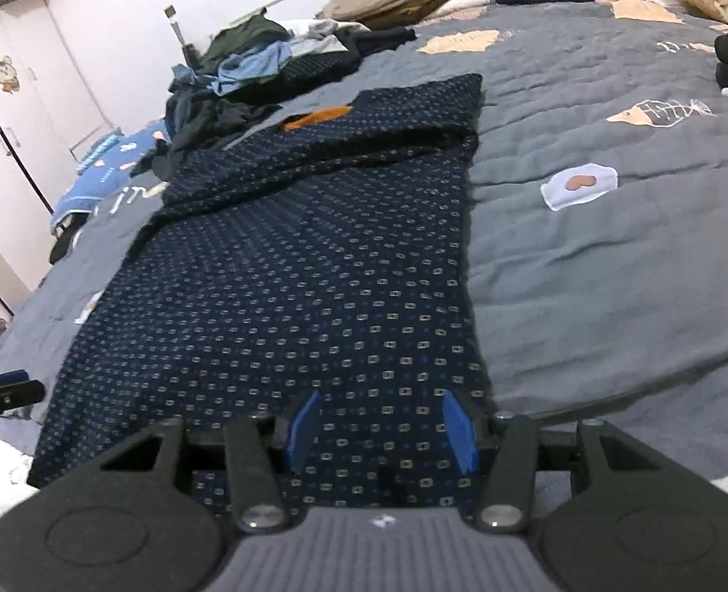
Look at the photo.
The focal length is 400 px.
Point column 115, row 147 sits 1102 mm from the camera.
Along the camera's viewing axis, point column 158, row 156 is 813 mm out.
The image puts point column 171, row 154 at a depth of 711 mm.
The range from the camera to point column 96, row 445 is 266 mm.
